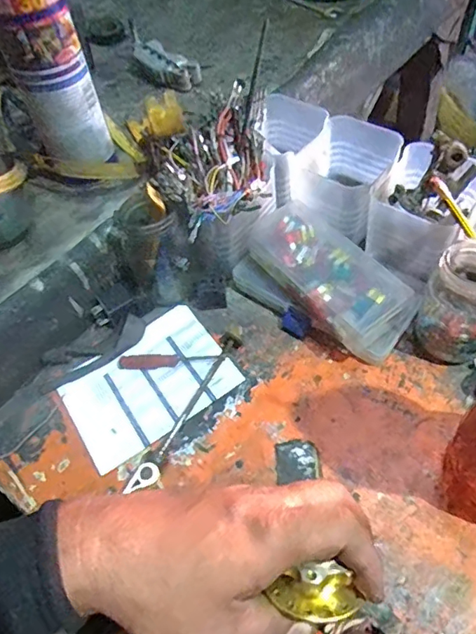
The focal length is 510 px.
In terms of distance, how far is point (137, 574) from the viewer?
265 millimetres

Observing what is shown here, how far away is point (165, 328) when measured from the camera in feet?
1.645

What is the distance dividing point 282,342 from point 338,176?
0.234 m

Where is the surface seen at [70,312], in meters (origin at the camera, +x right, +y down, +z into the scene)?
(-0.158, -0.005, 0.490)

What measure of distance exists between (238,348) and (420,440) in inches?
6.88

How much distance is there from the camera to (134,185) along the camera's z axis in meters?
0.511

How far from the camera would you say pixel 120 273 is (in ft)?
1.674

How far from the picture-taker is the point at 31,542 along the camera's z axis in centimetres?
29.7

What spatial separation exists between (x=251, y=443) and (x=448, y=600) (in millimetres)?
173

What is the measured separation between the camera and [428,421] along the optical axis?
42.1 centimetres

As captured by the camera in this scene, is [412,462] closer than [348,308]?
Yes

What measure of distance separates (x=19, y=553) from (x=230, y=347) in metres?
0.234

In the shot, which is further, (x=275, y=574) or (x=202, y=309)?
(x=202, y=309)

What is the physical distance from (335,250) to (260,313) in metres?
0.097

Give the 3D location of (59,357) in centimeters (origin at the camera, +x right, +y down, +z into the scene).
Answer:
(-16.7, 3.7, 49.1)

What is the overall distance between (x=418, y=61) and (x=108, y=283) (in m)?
0.795

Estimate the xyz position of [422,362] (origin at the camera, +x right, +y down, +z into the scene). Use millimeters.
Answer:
(166, 40, 454)

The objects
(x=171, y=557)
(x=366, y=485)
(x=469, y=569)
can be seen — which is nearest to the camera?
(x=171, y=557)

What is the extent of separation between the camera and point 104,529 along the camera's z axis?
0.282m

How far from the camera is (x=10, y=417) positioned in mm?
463

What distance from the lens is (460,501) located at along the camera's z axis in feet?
1.238

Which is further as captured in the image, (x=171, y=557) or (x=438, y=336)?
(x=438, y=336)

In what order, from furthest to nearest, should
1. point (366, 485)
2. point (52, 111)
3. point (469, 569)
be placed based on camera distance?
1. point (52, 111)
2. point (366, 485)
3. point (469, 569)
